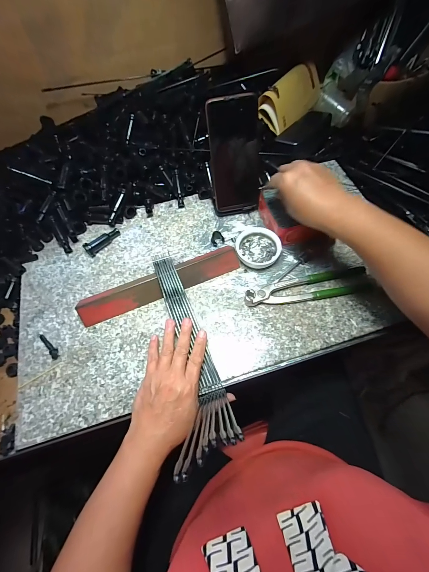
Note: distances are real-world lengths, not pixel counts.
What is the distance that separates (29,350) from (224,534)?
0.347 m

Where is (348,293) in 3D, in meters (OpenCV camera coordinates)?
(0.212, 0.013, 0.408)

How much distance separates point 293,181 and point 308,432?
0.433 m

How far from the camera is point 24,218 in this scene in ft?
1.487

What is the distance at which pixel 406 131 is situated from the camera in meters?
0.484

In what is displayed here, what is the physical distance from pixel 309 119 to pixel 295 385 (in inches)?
20.98

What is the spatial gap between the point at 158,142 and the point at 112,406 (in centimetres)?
45.9

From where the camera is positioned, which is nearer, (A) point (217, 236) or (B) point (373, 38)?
(A) point (217, 236)

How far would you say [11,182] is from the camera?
0.469 meters

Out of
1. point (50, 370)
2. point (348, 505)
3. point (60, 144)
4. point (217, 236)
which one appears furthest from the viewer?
point (60, 144)

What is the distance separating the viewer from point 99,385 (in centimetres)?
35.8

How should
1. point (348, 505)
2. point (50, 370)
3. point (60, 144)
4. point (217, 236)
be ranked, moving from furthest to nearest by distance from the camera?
point (60, 144)
point (217, 236)
point (50, 370)
point (348, 505)

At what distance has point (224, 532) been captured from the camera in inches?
9.20

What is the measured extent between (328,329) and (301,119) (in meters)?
0.426

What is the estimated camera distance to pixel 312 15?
0.456 metres

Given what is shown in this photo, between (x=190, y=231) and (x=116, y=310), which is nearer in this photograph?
(x=116, y=310)

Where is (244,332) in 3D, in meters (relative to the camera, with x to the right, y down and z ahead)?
(0.044, 0.070, 0.385)

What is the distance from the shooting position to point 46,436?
33.4cm

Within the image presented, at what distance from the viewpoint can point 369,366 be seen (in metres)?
0.873

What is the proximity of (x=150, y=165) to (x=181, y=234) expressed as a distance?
0.155m

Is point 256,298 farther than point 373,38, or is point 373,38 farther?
point 373,38

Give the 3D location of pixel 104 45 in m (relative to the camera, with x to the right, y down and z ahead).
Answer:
(-0.197, -0.433, 0.463)

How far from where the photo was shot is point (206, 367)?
0.365 meters
